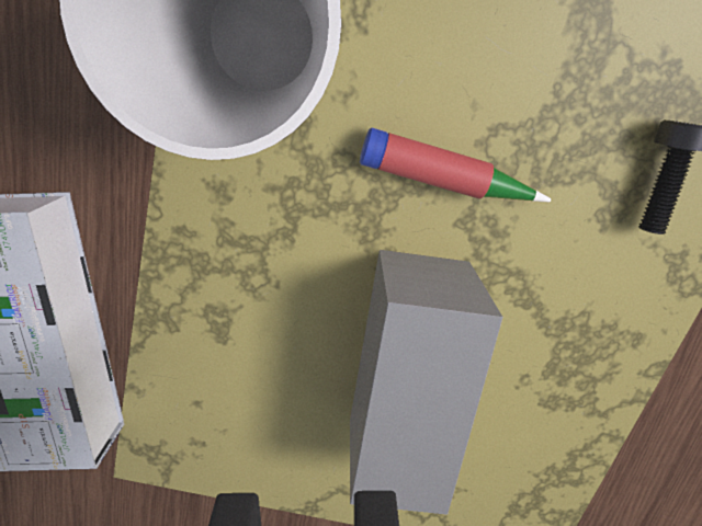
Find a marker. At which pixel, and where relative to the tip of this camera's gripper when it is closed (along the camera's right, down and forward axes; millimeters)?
(441, 168), offset (50, -100, 101)

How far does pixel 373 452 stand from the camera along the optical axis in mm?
225

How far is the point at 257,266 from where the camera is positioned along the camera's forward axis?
0.847 feet

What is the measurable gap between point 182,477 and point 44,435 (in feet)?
0.283

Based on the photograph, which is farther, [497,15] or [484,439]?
[484,439]

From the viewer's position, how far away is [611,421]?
0.293m

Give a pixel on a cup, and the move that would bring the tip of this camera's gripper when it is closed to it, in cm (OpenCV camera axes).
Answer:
[206, 67], offset (-4.7, -13.7, 8.3)

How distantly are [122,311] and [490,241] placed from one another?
192mm

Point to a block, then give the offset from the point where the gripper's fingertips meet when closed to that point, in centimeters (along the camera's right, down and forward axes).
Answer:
[420,378], offset (3.9, -1.1, 8.9)

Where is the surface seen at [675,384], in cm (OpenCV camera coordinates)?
(18.0, 6.7, 28.5)

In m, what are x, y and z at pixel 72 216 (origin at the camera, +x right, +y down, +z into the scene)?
(-0.134, -0.022, 0.247)

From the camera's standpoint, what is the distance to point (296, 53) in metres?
0.218

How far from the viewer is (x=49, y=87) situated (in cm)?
22.8

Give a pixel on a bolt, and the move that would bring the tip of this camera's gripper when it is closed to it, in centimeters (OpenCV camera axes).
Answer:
[670,172], offset (15.1, -9.8, 10.4)

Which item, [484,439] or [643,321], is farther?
[484,439]

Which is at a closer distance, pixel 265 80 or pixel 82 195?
pixel 265 80

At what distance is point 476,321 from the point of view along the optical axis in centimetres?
20.1

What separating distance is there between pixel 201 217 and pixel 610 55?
0.199m

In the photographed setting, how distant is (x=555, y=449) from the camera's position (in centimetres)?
30.0

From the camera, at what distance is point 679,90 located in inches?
8.97

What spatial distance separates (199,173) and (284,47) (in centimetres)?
7.0
